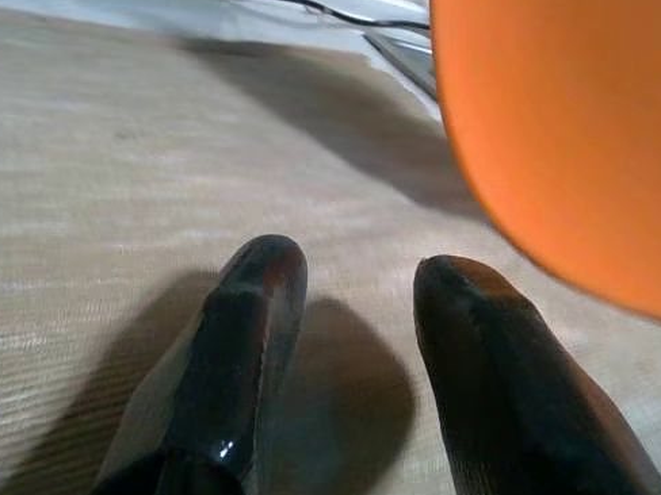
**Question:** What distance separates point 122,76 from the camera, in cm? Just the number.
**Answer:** 22.6

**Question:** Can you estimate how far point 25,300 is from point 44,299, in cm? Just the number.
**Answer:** 0.3

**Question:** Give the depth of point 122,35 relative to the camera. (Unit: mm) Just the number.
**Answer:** 276

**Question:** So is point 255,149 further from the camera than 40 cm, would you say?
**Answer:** No.

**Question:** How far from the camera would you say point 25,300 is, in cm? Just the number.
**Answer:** 10.4

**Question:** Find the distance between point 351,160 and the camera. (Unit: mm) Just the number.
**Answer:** 213

